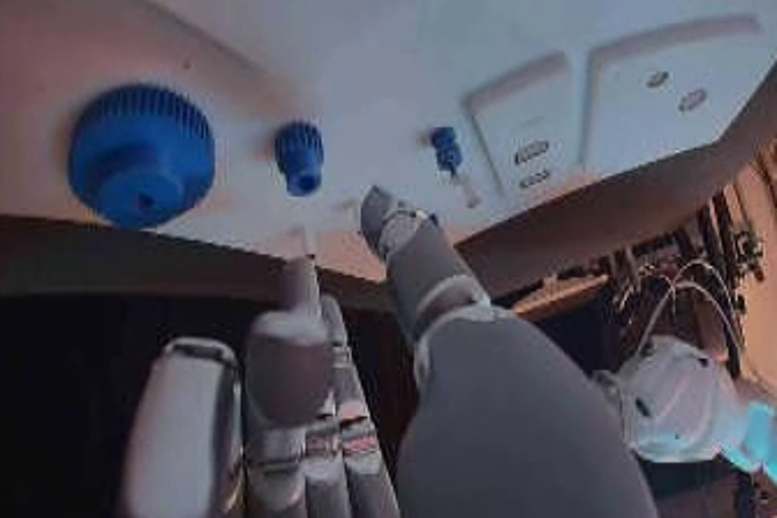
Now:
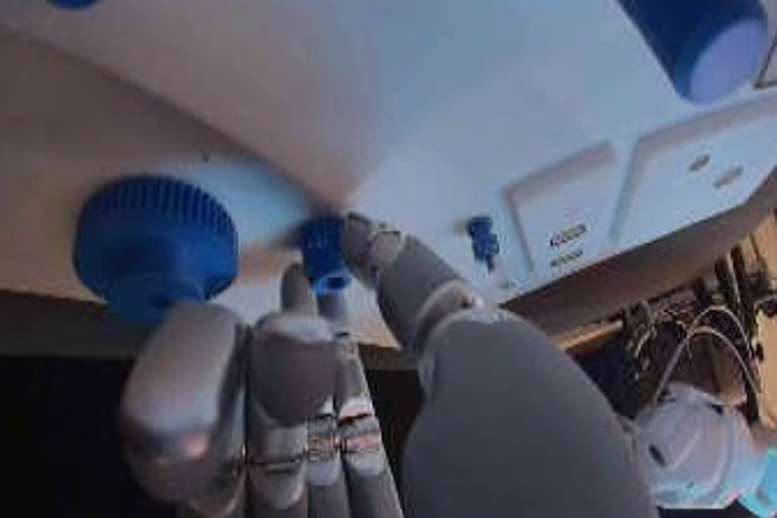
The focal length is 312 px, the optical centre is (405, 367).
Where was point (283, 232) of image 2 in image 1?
[258, 137]
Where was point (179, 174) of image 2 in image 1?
[165, 82]
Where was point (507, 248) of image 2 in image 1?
[471, 160]
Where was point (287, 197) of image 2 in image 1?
[261, 103]
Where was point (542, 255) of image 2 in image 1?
[508, 172]
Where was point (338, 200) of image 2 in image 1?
[307, 107]
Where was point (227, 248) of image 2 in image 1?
[206, 152]
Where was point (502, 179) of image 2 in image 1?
[459, 87]
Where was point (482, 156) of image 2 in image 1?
[436, 63]
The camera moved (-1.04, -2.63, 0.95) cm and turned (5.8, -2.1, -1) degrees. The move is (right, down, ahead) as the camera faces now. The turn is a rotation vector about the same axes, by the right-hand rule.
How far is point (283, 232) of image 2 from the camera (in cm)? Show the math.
In image 1: (258, 137)
Lens distortion: too large to triangulate
Depth ≈ 11.9 cm
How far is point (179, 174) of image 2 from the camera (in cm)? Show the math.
In image 1: (165, 82)
Lens distortion: too large to triangulate
Depth ≈ 7.3 cm
